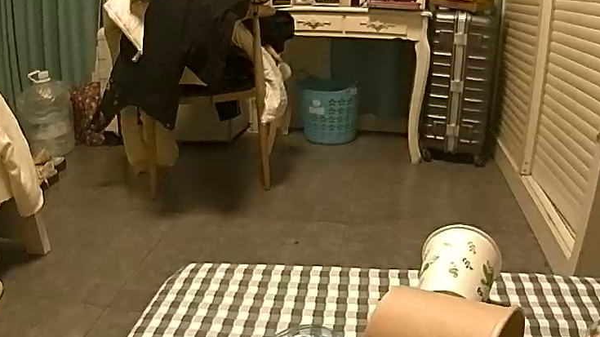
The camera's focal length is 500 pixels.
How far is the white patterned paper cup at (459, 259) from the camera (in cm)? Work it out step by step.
Real size ≈ 7.0 cm
Edges: (421, 253), (501, 267)
Size in pixels = √((501 - 421)² + (267 - 253)²) = 81 px
Depth = focal length × real size / size in pixels = 500 × 7.0 / 81 = 43.2 cm
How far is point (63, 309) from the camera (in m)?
1.19
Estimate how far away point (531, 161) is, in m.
1.91
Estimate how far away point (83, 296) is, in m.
1.25
